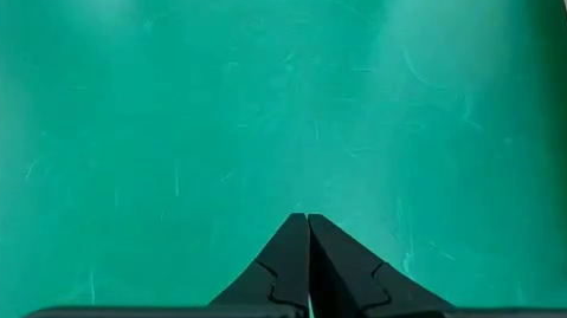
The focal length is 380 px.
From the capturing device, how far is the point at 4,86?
275mm

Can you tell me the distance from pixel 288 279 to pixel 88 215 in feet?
0.666

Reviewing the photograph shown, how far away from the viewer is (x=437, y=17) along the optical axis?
337 millimetres

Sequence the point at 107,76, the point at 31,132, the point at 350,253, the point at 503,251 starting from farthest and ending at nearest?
the point at 107,76
the point at 31,132
the point at 503,251
the point at 350,253

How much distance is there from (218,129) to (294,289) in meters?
0.212

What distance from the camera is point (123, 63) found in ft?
0.959

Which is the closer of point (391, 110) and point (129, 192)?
point (129, 192)

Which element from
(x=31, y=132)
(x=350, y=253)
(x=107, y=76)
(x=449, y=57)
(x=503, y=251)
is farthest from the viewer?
(x=449, y=57)

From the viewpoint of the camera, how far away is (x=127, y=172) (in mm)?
246

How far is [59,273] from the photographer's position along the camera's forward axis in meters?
0.211

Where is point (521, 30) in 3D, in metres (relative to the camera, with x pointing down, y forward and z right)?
(-0.111, 0.335, 0.204)

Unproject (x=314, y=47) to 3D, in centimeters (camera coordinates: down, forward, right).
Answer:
(-8.9, 31.1, 2.4)

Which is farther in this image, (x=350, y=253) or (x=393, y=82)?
(x=393, y=82)

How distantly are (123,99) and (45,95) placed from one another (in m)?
0.058

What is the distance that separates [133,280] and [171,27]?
0.205m

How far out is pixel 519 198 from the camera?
0.254m

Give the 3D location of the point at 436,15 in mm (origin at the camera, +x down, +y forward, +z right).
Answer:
(-124, 338, 132)

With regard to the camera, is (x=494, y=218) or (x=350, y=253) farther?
(x=494, y=218)

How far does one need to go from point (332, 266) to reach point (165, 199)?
0.602 feet

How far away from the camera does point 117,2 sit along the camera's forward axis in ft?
1.068

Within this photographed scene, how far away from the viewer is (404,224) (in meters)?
0.240

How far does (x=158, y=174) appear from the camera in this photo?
24.7 centimetres

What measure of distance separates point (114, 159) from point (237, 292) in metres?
0.217
